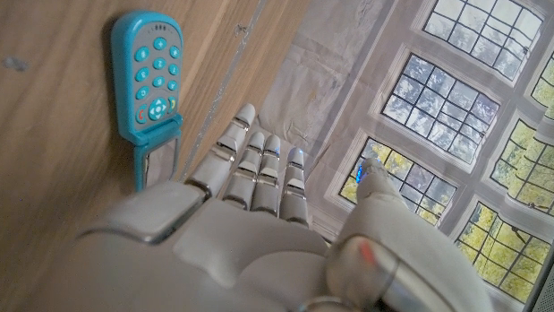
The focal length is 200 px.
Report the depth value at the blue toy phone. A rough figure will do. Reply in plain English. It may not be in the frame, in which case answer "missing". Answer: From where the picture was taken, the blue toy phone is about 146 millimeters away.
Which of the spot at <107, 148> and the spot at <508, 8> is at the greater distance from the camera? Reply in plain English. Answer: As for the spot at <107, 148> and the spot at <508, 8>, the farther away is the spot at <508, 8>.
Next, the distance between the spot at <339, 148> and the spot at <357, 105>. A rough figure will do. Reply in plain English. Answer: The spot at <339, 148> and the spot at <357, 105> are 116 millimeters apart.
